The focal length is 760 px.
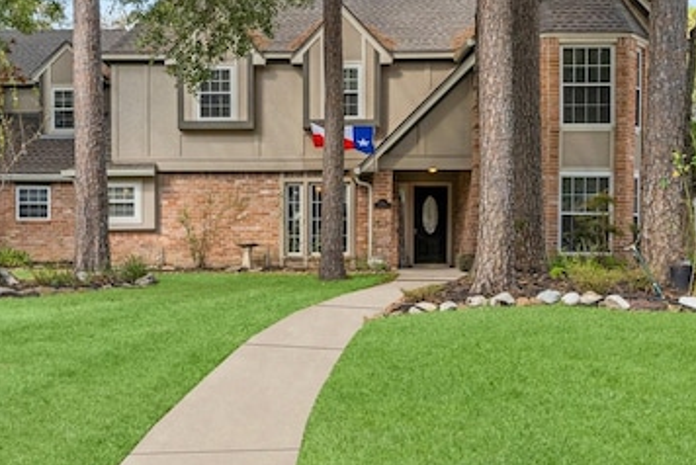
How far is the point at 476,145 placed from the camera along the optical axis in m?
16.3

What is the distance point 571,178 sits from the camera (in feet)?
56.2

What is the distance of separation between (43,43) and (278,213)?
10127mm

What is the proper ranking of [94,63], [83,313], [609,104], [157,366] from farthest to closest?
[609,104], [94,63], [83,313], [157,366]

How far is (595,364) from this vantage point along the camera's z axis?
5873mm

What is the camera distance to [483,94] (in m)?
9.60

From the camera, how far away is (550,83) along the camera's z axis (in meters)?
17.0

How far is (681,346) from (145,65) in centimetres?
1611

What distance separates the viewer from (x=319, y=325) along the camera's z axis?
27.2ft

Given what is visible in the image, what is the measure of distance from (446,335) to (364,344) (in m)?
0.75

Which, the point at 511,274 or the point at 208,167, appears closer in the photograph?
the point at 511,274

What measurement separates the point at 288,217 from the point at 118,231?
4386 mm

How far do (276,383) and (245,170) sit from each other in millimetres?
14151

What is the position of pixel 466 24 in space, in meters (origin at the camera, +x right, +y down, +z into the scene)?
(2.99, -5.30, 19.74)

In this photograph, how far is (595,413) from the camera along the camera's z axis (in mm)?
4816

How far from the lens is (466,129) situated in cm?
1778

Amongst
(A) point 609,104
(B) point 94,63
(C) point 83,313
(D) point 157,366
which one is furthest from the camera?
(A) point 609,104

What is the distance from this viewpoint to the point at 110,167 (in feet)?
63.0

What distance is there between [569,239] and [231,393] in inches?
498

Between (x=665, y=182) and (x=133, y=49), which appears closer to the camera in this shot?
(x=665, y=182)

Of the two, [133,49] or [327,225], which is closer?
[327,225]

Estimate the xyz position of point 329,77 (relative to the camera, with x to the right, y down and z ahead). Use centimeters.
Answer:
(-36, -292, 1440)

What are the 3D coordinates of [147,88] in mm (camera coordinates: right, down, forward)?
(-5181, -3706, 19531)
